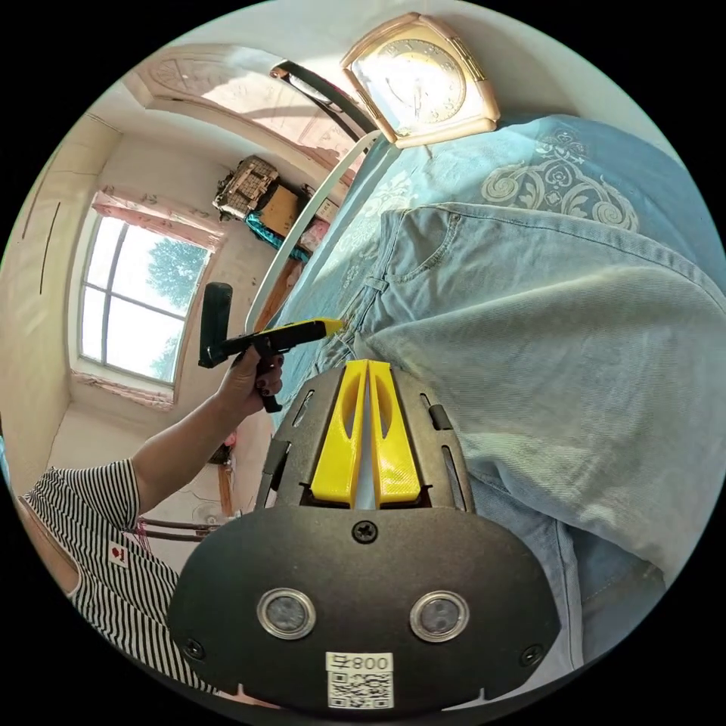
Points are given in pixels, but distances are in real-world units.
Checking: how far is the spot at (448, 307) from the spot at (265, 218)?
~258.5 centimeters
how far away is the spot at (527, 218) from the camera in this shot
~25.6 centimeters
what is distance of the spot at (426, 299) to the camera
~38.9 centimeters
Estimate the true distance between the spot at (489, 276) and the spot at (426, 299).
~12.7 centimeters
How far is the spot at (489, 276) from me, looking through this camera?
~31.2 centimeters
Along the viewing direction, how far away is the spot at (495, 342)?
~26.6 centimeters
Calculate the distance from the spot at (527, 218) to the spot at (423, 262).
~23.4 centimeters
